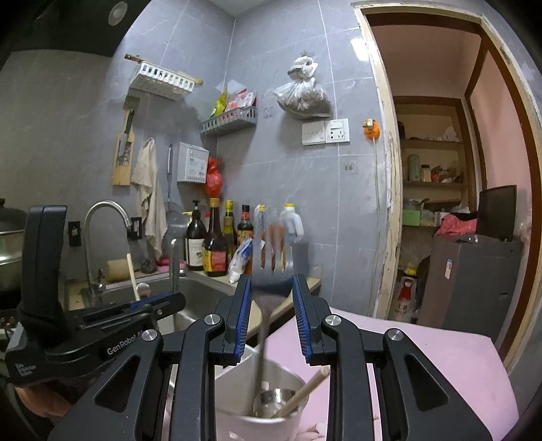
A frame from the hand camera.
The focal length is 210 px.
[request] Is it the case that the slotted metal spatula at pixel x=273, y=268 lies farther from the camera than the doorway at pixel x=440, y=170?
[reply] No
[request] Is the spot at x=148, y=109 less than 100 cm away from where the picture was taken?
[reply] Yes
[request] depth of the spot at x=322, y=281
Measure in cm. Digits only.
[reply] 68.2
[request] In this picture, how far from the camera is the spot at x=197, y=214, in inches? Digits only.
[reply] 29.7
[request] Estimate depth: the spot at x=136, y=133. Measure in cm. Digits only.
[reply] 60.0
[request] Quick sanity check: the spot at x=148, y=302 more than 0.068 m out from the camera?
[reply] Yes
